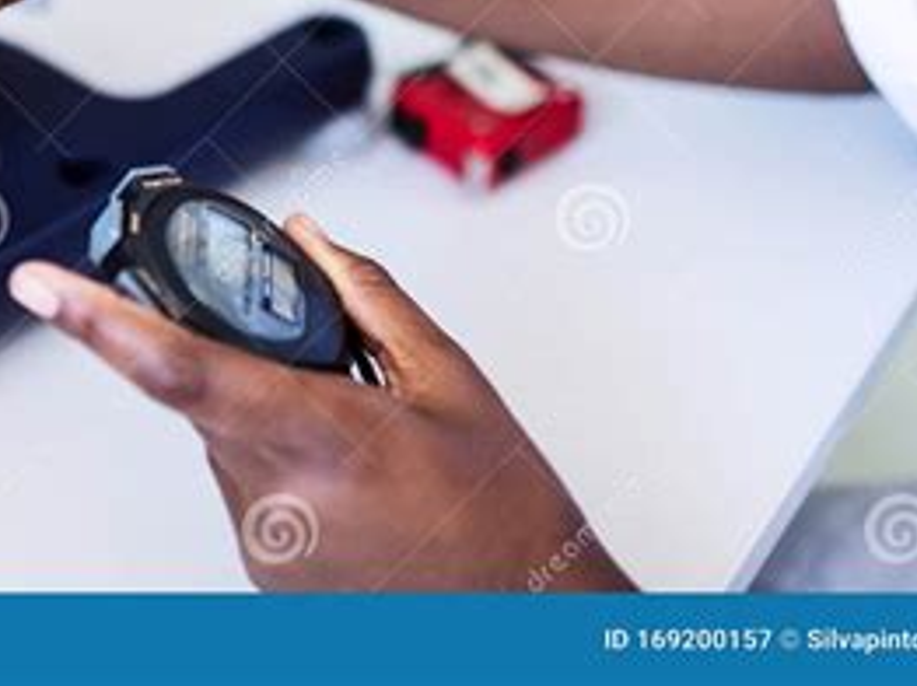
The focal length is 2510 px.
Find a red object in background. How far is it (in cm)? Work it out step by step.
Pixel: (481, 124)
Endpoints: (393, 117), (579, 131)
Size in the image = sqrt((579 - 393)^2 + (131 - 117)^2) = 187 px
True size: about 5.8 cm
Distance from the camera = focal length * true size / size in the image = 2510 * 5.8 / 187 = 77.9 cm
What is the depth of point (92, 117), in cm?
75.6
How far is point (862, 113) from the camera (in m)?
0.82
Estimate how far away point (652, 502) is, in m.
0.68
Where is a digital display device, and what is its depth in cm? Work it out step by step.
Pixel: (222, 274)
Endpoints: (106, 204), (383, 372)
Size in the image = sqrt((383 - 106)^2 + (372 - 204)^2) = 324 px
True size: about 7.7 cm
Distance from the camera = focal length * true size / size in the image = 2510 * 7.7 / 324 = 59.7 cm
